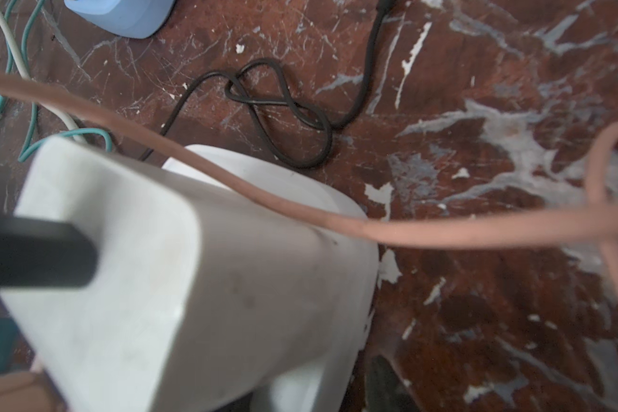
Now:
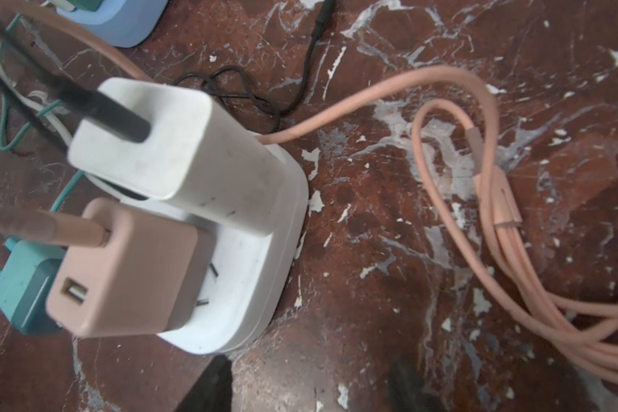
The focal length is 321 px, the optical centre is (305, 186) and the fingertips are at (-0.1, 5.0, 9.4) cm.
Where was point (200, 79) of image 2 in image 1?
[224, 78]
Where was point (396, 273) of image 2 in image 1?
[530, 408]
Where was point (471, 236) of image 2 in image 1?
out of view
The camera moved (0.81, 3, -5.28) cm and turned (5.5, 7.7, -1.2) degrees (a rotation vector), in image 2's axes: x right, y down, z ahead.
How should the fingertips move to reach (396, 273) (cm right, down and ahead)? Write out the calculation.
Same point in image 1: (530, 408)
Lens distortion: small
Corrected for the turn = (530, 408) rotated by (-5.5, -7.7, 1.2) degrees = (479, 440)
Disparity in y = 440 − 273 = 167 px
Pixels from centre = 440 − 186 = 254 px
Depth = (focal length × move down − pixels from centre × move ahead) ÷ disparity = (321 × 3 − 254 × (-5.28)) ÷ 167 = (963 − (-1341.12)) ÷ 167 = 2304.12 ÷ 167 = 13.8 cm
Right of the camera ≈ 3.9 cm
Down from the camera ≈ 3.5 cm
From the fingertips = (right, down, depth) − fingertips = (3.9, 3.5, 13.8) − (-0.1, 5.0, 9.4) = (4.0, -1.5, 4.4) cm
Between the fingers? no
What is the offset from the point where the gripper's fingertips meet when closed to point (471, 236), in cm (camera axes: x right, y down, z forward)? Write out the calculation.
Same point in image 1: out of view, so can't triangulate
Depth ≈ 13.4 cm
Right of the camera = (x − centre x) × depth ÷ focal length = (471 − 305) × 13.4 ÷ 321 = 6.9 cm
Down from the camera = (y − centre y) × depth ÷ focal length = (236 − 186) × 13.4 ÷ 321 = 2.1 cm
From the fingertips = (right, down, depth) − fingertips = (6.9, 2.1, 13.4) − (-0.1, 5.0, 9.4) = (7.0, -2.9, 4.0) cm
Between the fingers? no
